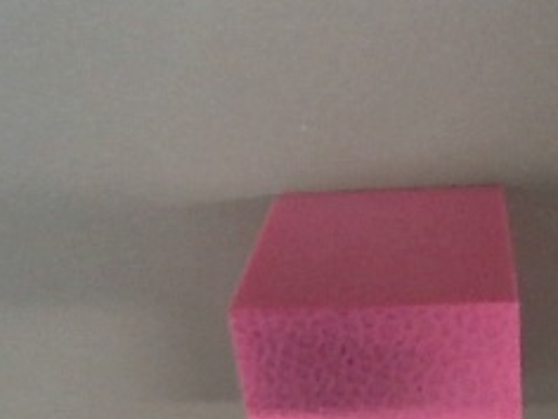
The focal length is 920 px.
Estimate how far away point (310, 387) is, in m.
0.196
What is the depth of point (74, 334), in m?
0.266
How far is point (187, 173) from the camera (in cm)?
24.3
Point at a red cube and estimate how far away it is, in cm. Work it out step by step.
Pixel: (381, 356)
Opposite edges: (238, 364), (521, 358)
Apparent size = sqrt((521 - 238)^2 + (364 - 358)^2) = 283 px
Actual size: about 6.0 cm
Depth = focal length * actual size / apparent size = 920 * 6.0 / 283 = 19.5 cm
